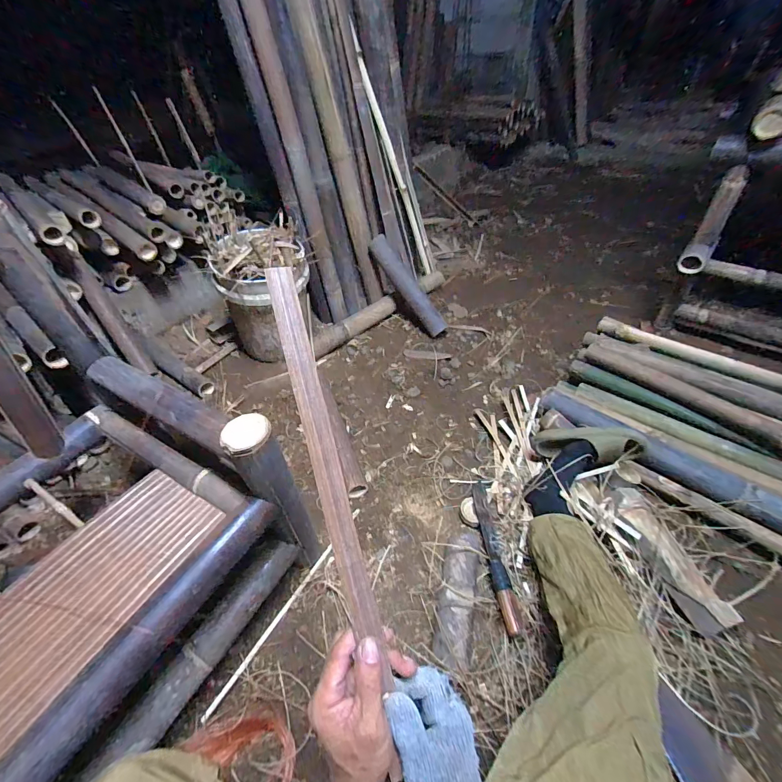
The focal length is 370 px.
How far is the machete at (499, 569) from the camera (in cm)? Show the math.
Endpoints: (474, 484), (517, 637)
Real size ~ 36.3 cm
Apparent size = sqrt((517 - 474)**2 + (637 - 484)**2) = 159 px
Depth = focal length * real size / apparent size = 370 * 36.3 / 159 = 84.5 cm
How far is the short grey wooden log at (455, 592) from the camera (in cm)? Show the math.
Endpoints: (466, 528), (448, 669)
Real size ~ 29.6 cm
Apparent size = sqrt((466 - 448)**2 + (669 - 528)**2) = 142 px
Depth = focal length * real size / apparent size = 370 * 29.6 / 142 = 77.1 cm
